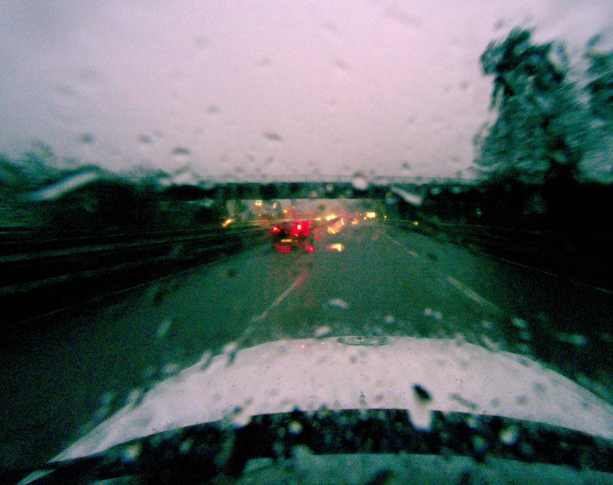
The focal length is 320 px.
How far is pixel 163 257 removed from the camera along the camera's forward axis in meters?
12.5

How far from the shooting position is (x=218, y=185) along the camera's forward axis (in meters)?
46.9

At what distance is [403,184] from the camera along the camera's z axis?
151 feet

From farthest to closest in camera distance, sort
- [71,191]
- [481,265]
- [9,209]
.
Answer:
[71,191], [9,209], [481,265]

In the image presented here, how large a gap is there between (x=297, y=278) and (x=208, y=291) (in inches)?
77.2

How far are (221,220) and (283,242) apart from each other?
123ft

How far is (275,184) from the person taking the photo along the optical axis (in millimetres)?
46571

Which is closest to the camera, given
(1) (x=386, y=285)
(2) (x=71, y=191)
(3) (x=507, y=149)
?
(1) (x=386, y=285)

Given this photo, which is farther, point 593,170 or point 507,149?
point 507,149

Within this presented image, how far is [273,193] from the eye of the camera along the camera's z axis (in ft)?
161

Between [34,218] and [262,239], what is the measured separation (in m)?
40.3

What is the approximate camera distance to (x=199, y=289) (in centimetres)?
749

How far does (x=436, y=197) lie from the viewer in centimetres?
5464

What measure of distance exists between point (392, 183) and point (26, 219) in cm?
4475

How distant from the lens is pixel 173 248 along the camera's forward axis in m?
11.5

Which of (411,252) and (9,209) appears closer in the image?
(411,252)

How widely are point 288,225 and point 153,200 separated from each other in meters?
48.4

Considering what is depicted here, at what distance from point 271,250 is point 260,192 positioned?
36090 mm

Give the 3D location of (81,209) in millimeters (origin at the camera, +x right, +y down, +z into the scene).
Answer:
(-28745, -4511, 46553)

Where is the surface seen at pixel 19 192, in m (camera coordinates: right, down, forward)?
(-34.87, -6.40, 45.27)

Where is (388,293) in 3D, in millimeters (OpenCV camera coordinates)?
(1659, 1005, 6273)

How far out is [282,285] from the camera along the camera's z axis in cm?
735

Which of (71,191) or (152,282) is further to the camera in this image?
(71,191)
